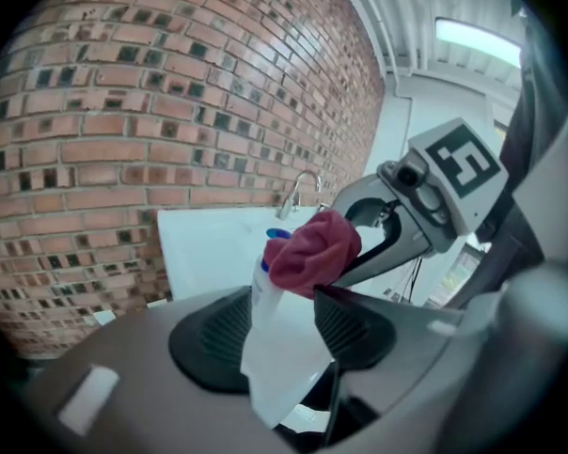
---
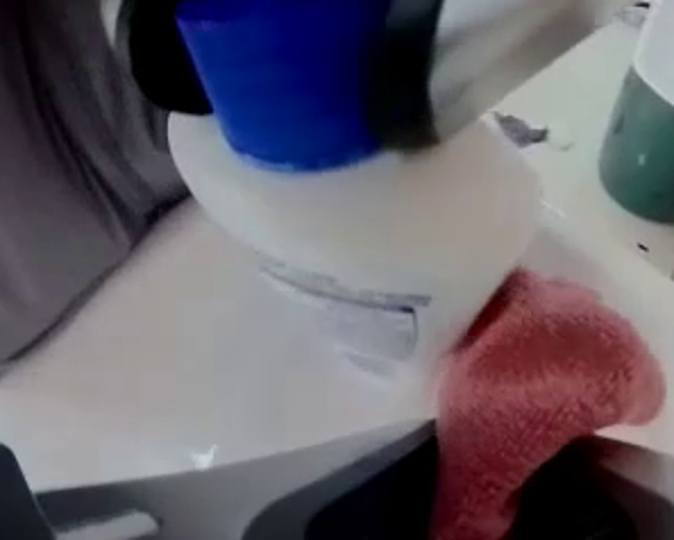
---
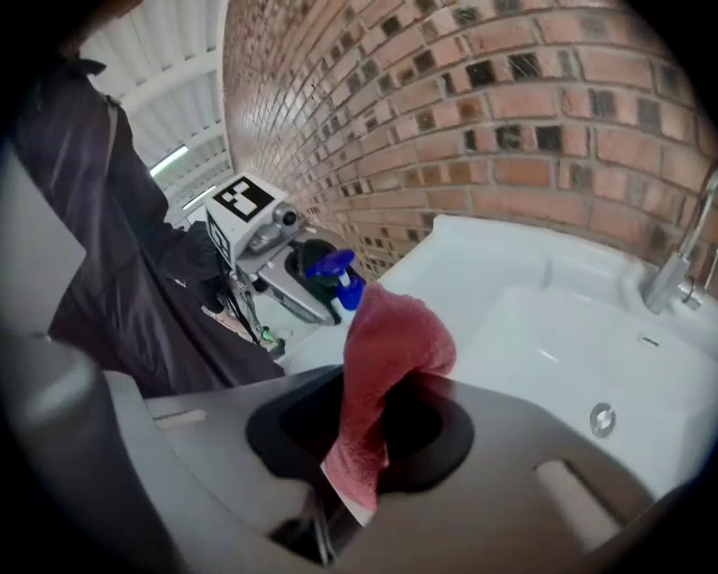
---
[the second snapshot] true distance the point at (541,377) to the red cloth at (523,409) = 0.9cm.
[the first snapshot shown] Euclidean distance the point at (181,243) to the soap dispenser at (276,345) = 31.6cm.
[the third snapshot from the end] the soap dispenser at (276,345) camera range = 19.7cm.
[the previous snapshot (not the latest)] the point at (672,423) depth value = 9.5cm.
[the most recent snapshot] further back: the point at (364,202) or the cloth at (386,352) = The point at (364,202).
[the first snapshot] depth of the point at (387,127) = 122.4cm.
